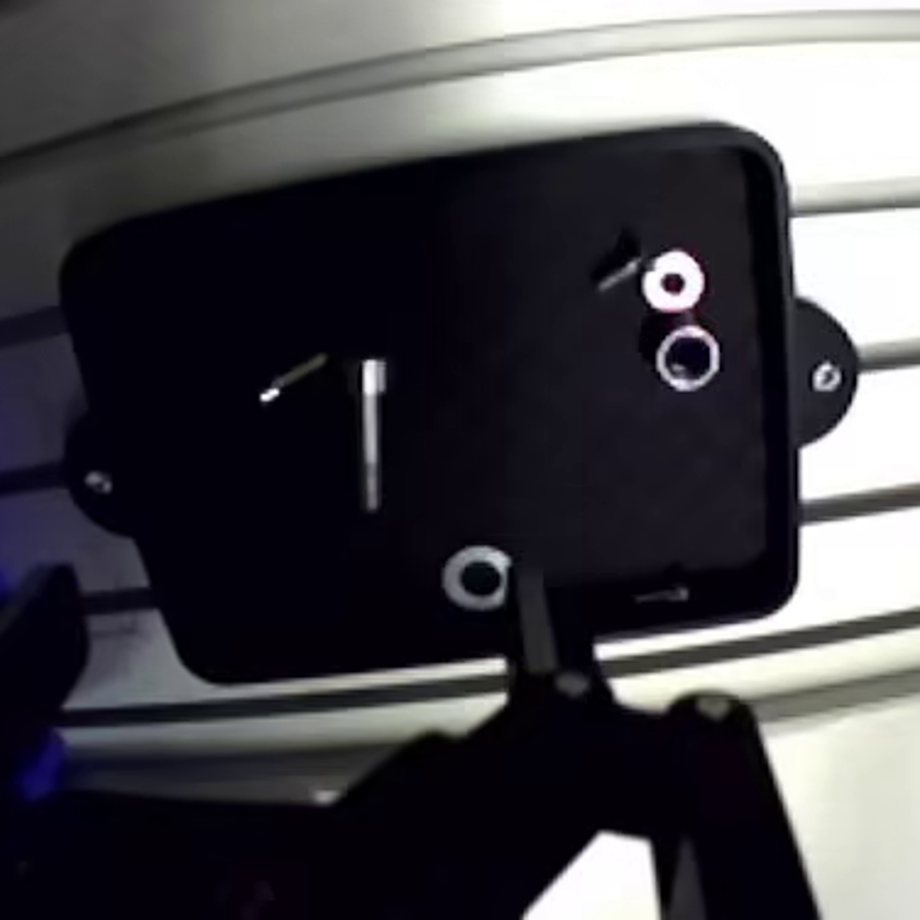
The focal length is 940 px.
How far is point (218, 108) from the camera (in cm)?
24.2
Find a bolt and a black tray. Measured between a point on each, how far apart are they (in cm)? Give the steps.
Bolt: at (828, 375), depth ~ 25.6 cm
Black tray: at (426, 263), depth ~ 25.3 cm
Gap in the image plane ~ 12.0 cm
Depth gap = 25.6 - 25.3 = 0.3 cm
Distance = sqrt(gap in the image plane**2 + depth gap**2) = sqrt(12.0**2 + 0.3**2) = 12.0 cm
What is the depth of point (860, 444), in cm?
27.7
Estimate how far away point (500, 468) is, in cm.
27.9
